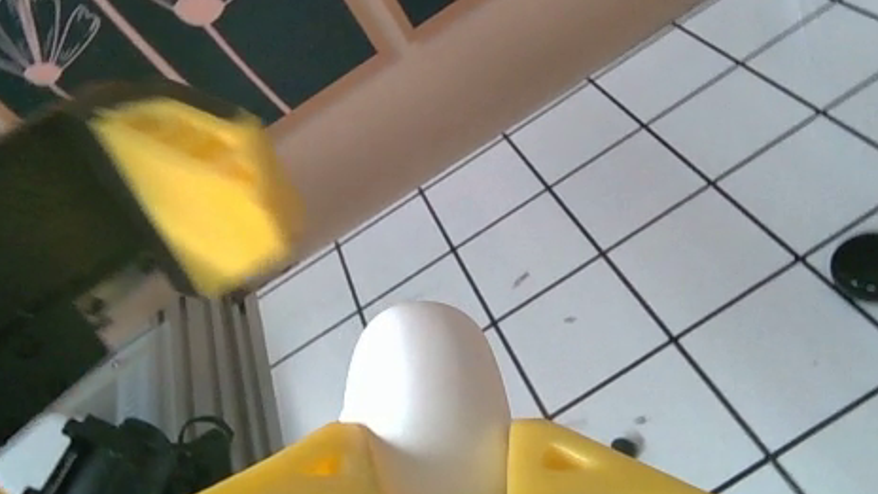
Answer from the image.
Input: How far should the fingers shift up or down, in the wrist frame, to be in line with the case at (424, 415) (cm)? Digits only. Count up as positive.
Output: 0.9
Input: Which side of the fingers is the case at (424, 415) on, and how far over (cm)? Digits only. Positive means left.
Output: 0.2
